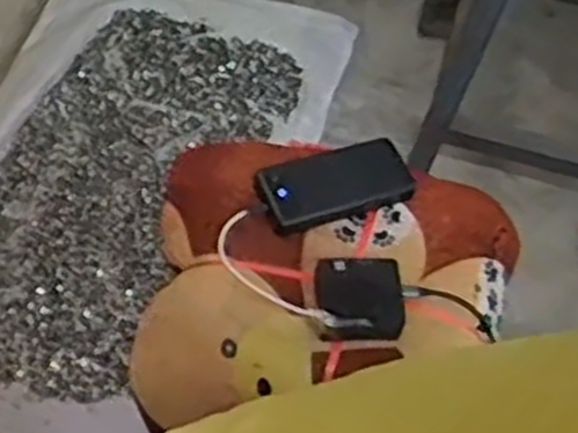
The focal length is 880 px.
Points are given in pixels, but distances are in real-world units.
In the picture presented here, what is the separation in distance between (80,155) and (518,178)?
2.400 feet

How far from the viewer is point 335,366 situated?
80.6 cm

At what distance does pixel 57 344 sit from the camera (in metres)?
1.250

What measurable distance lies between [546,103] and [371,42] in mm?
333

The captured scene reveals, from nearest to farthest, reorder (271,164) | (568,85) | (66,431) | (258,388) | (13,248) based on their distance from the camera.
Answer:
1. (258,388)
2. (271,164)
3. (66,431)
4. (13,248)
5. (568,85)

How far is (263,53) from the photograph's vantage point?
162.4 cm

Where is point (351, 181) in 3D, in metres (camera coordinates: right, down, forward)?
(0.064, -0.036, 0.908)

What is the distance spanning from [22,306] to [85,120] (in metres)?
0.362

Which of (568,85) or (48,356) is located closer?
(48,356)

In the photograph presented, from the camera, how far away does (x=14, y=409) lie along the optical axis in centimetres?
119.6

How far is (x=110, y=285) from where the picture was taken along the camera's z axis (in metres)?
1.315

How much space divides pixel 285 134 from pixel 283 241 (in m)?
0.658

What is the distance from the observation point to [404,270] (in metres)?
0.856

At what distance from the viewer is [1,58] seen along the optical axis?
1481mm

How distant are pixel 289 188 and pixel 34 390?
0.553 meters

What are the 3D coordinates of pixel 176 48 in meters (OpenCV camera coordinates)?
(-0.206, -0.309, 1.608)

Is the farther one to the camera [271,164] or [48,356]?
[48,356]

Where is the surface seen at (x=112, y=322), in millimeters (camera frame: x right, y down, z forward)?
(-255, 154, 1273)

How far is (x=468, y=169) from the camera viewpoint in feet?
5.038

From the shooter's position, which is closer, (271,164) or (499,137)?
(271,164)

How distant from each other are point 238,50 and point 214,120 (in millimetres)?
178

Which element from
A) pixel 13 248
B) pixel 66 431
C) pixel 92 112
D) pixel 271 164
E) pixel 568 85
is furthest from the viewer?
pixel 568 85

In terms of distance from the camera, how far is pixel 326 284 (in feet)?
2.679
